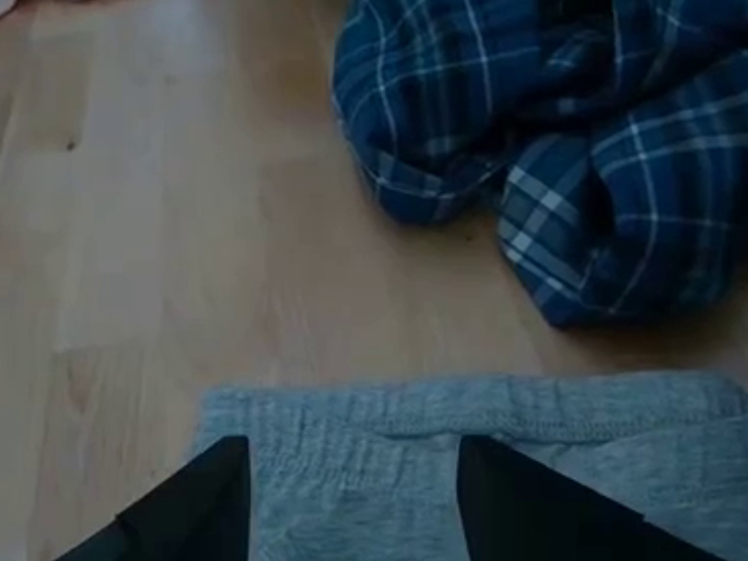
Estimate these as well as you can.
If you use the plaid shirt at pixel <581, 113> as a reference, is the grey garment at pixel <744, 470> on the left or the right in the photo?

right

Gripper should back off from the grey garment at pixel <744, 470>. Down or up in the image?

up

Moving the grey garment at pixel <744, 470> toward the plaid shirt at pixel <581, 113>: up or down, as seen in the picture?

up

